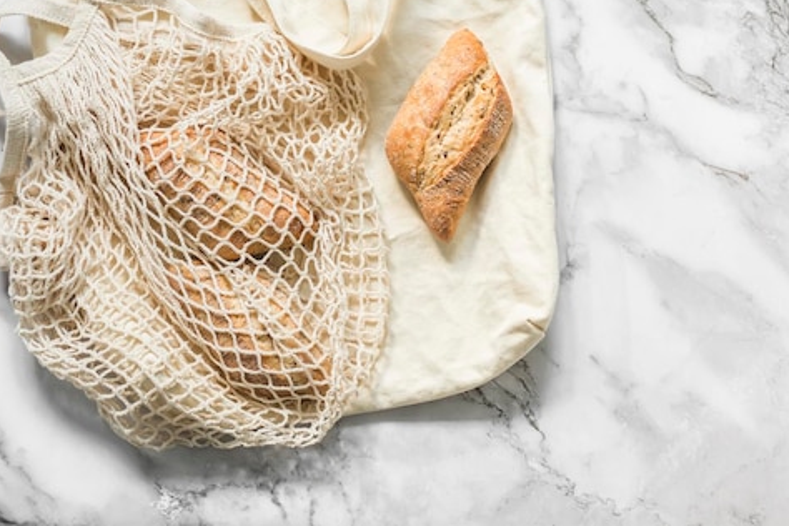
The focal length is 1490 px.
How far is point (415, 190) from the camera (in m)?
1.109
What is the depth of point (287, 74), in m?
1.102
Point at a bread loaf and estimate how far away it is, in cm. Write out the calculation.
Pixel: (450, 130)
Endpoints: (428, 227), (471, 34)
Size in pixels = √((471 - 428)² + (227 - 34)²) = 198 px
True size ≈ 14.5 cm
Depth = focal length × true size / size in pixels = 1490 × 14.5 / 198 = 109.1 cm
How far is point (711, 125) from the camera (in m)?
1.151
